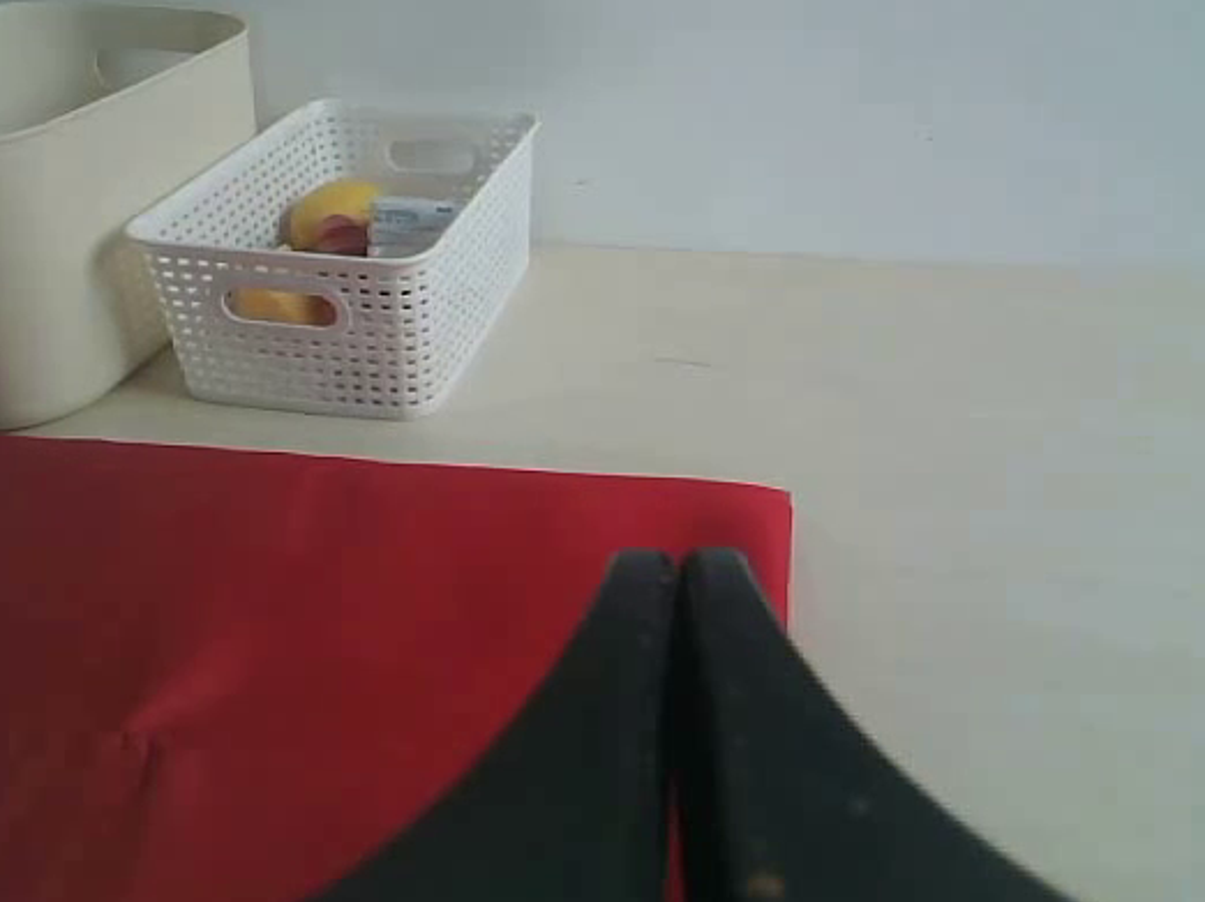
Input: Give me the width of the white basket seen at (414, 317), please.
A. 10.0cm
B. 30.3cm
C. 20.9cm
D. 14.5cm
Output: C
